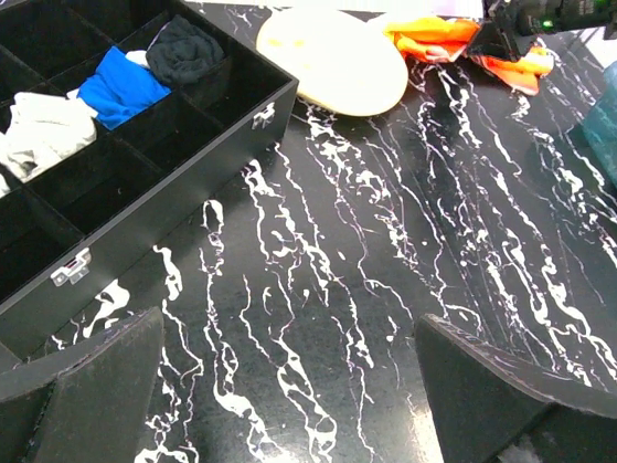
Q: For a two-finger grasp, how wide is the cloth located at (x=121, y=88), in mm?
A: Around 67mm, I'd say.
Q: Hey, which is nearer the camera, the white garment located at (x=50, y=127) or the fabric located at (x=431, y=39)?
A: The white garment is in front.
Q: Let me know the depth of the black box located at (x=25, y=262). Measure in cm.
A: 35.1cm or so.
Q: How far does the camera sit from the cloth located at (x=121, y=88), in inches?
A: It's about 15.7in away.
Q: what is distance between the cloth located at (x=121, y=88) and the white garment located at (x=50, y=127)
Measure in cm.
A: That's roughly 7.9cm.
